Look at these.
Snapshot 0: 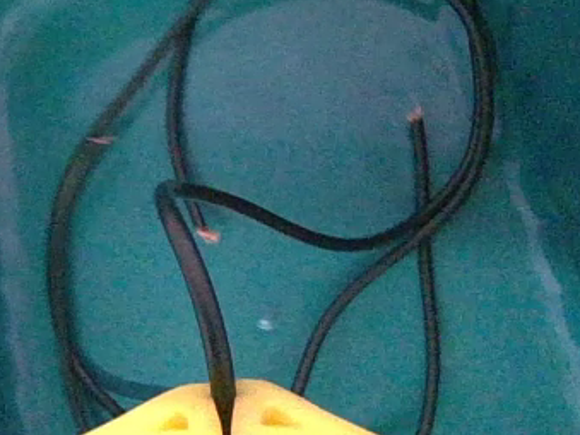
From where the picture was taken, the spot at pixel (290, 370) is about 17 centimeters away.
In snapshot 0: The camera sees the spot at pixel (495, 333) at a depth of 16 centimeters.
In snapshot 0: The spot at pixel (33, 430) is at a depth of 17 centimeters.
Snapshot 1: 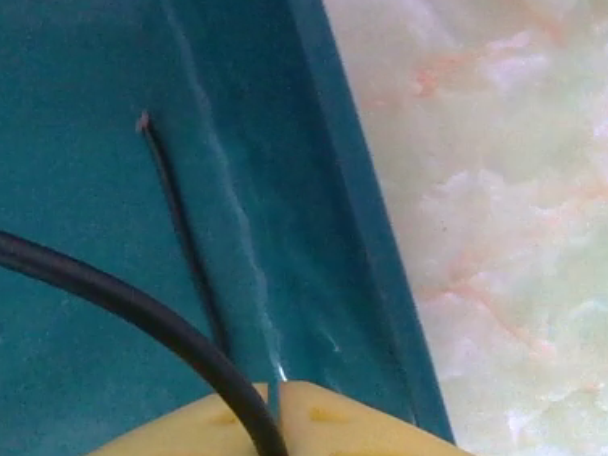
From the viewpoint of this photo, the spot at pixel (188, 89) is 15 centimeters away.
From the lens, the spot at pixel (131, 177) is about 15 centimeters away.
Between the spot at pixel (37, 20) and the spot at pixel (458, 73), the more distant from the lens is the spot at pixel (458, 73).
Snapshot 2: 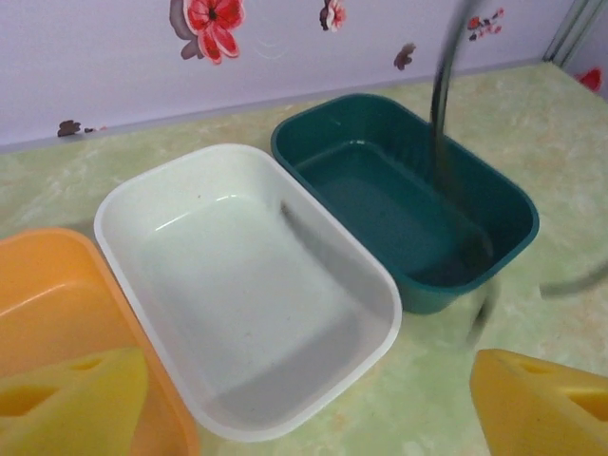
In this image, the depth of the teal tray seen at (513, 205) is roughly 34 centimeters.
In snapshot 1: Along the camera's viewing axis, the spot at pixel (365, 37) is 17 centimeters out.
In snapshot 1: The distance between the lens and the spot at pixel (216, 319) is 16 centimeters.
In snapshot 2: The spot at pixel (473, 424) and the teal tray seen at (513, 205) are 19 centimeters apart.
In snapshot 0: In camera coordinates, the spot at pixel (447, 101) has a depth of 17 centimeters.
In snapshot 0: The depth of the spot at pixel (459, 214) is 17 centimeters.
